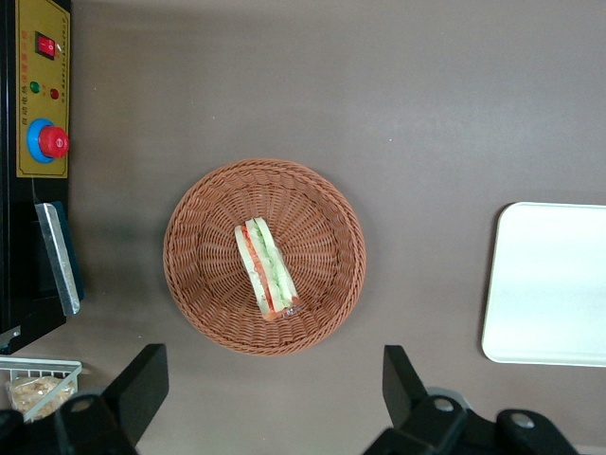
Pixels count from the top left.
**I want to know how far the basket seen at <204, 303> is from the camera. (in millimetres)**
That's 570 mm.

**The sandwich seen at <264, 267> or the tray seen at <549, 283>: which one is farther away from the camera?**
The tray is more distant.

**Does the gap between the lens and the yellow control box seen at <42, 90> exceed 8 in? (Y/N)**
Y

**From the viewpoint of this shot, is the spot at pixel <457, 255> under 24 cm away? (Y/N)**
N

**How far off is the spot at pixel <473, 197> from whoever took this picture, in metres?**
Around 0.563 m.

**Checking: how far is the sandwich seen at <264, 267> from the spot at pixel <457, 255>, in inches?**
Roughly 12.1 in.

